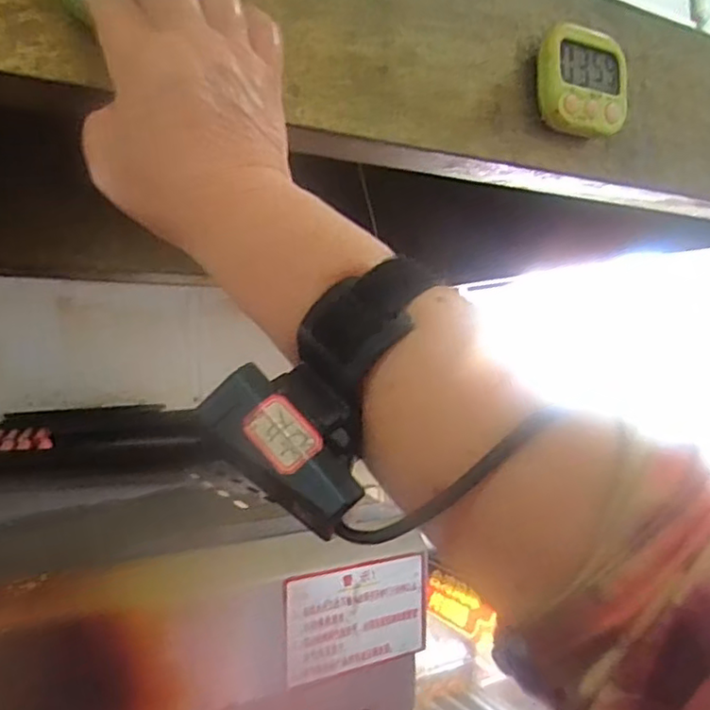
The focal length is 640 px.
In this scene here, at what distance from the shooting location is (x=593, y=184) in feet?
1.715

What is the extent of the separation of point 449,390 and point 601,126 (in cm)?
34.4

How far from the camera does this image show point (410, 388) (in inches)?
8.77

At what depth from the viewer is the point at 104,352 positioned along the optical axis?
1.255 m

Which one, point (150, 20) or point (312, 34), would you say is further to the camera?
point (312, 34)

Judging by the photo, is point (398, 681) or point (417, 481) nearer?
point (417, 481)

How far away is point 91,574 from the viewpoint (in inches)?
16.66

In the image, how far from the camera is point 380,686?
538 millimetres

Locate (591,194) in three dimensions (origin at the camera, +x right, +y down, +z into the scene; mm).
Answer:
(198, -135, 534)

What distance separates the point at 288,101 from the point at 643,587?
0.318 meters

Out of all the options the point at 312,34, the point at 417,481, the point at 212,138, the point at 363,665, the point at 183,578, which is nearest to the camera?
the point at 417,481

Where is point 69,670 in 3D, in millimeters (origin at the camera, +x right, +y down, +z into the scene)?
(-183, 203, 409)

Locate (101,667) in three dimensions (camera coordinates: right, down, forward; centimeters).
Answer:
(-16.7, 20.6, 42.0)

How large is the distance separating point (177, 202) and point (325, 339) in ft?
0.304

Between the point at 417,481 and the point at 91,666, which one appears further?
the point at 91,666

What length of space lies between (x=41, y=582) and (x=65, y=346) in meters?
0.921

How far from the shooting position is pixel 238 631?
469mm

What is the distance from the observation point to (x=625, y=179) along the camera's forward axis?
1.746ft

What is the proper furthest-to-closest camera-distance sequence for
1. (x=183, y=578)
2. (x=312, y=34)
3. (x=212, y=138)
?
(x=183, y=578) → (x=312, y=34) → (x=212, y=138)

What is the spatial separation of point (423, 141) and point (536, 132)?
10.7cm

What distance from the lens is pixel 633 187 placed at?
543mm

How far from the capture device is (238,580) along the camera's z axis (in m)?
0.466

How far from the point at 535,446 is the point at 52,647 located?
0.357m
